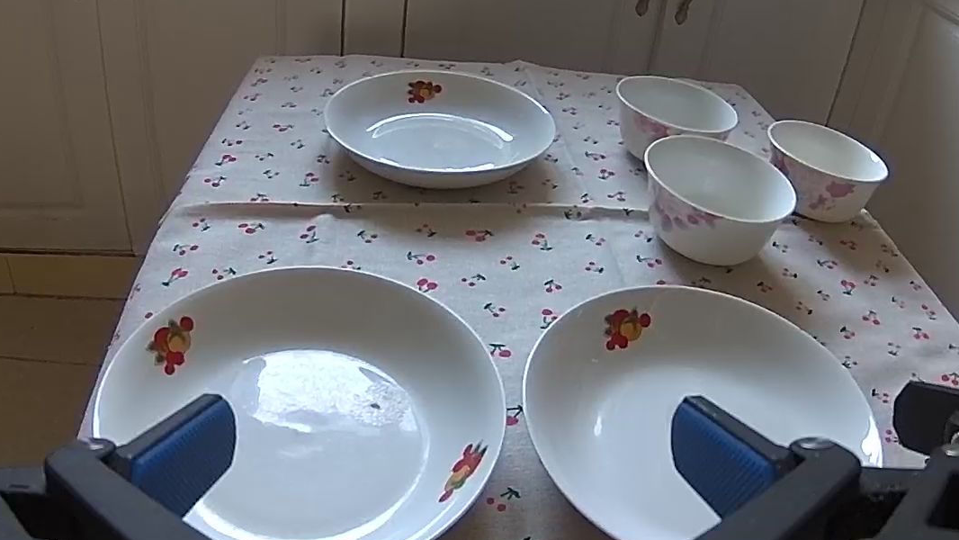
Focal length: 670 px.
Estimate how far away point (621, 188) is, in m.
0.521
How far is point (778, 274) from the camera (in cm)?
43.8
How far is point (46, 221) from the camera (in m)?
1.032
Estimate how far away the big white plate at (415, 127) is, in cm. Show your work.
Real span ≈ 18.0 cm
Edges: (324, 126), (554, 133)
Span in the image = sqrt((554 - 324)^2 + (133 - 126)^2) = 230 px
Depth = focal length * real span / span in the image = 670 * 18.0 / 230 = 52.4 cm
